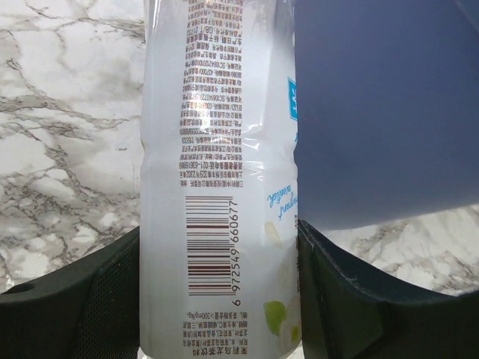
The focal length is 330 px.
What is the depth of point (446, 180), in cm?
18.5
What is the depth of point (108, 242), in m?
0.29
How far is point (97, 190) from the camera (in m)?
0.31
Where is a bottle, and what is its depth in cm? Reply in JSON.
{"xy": [220, 275], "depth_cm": 10.0}
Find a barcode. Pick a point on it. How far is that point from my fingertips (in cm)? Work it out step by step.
Where the fingertips would meet: at (224, 226), depth ≈ 14.9 cm
Barcode: at (209, 245), depth ≈ 10.1 cm
Forward = object depth − fingertip depth = 10.1 − 14.9 = -4.8 cm
Right of the fingertips ≈ -0.2 cm
Down from the fingertips ≈ 0.0 cm
Straight-line distance = √(forward² + right² + down²) = √((-4.8)² + (-0.2)² + 0.0²) = 4.8 cm
